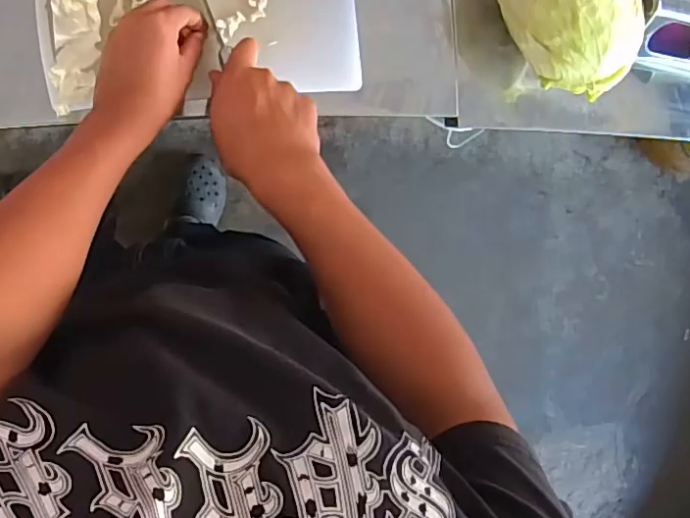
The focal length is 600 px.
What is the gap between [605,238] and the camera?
1641 millimetres

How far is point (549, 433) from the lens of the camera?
1.739m

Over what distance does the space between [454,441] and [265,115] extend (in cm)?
28.0

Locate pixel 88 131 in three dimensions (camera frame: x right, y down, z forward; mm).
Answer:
(-186, -95, 405)

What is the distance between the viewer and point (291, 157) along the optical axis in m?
0.452

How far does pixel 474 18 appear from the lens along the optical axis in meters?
0.632

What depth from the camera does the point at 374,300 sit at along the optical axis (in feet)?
1.391

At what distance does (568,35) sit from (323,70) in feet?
0.796

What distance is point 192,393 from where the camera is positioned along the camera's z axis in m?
0.291

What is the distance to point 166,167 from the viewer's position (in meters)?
1.279

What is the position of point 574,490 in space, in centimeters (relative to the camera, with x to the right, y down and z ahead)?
(82.6, 76.0, 183.8)

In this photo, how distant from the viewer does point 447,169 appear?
1466 mm

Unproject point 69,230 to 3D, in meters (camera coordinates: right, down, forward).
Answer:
(-0.179, -0.018, 0.363)

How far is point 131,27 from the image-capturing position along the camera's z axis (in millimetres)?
427
